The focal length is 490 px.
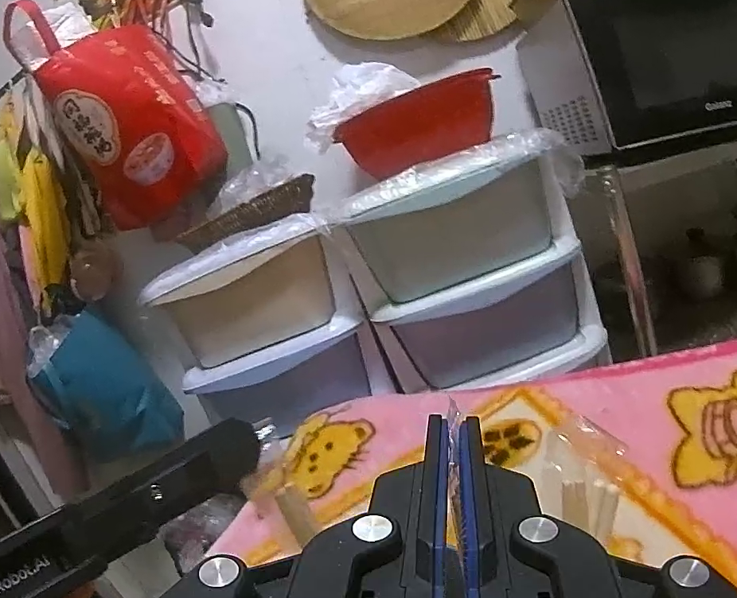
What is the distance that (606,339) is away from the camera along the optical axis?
28.15 inches

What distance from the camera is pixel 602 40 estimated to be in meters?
0.582

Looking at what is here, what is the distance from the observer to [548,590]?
0.210 ft

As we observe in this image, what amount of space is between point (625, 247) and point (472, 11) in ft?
2.040

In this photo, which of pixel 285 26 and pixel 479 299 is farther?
pixel 285 26

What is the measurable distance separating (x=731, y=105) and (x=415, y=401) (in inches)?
25.91

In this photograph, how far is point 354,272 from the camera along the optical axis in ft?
2.551

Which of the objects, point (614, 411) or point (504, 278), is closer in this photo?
point (614, 411)

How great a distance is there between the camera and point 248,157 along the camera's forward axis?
100.8cm

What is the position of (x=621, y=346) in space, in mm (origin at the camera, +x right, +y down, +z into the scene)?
(464, 87, 811)

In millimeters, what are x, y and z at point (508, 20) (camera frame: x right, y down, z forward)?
(273, -599, 889)

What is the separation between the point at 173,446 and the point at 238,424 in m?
1.123

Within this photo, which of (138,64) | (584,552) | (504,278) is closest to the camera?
(584,552)

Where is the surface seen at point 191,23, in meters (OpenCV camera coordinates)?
(-0.435, -0.629, 0.952)

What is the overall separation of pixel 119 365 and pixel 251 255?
525 mm

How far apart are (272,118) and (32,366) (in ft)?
2.417

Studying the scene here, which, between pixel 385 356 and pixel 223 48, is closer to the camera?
pixel 385 356

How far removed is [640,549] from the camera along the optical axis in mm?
281

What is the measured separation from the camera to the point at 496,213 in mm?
673

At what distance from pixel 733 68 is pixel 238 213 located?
0.817 meters

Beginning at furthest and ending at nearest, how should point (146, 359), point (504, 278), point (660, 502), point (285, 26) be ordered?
point (146, 359)
point (285, 26)
point (504, 278)
point (660, 502)

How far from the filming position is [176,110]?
821mm

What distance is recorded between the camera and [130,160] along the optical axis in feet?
2.670
